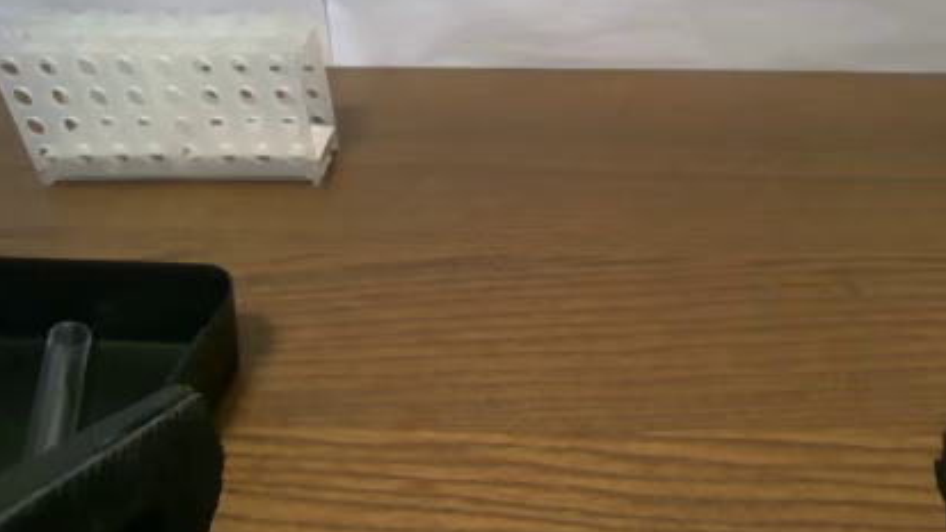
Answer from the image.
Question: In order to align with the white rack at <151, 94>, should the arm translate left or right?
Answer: left

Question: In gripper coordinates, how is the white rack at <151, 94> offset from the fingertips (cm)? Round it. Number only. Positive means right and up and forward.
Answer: (-26, -8, 35)

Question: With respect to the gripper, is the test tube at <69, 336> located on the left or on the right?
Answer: left

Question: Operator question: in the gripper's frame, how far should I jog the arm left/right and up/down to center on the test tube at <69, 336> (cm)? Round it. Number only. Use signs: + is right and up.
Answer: (-24, -14)

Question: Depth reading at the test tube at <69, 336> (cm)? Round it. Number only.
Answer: 35

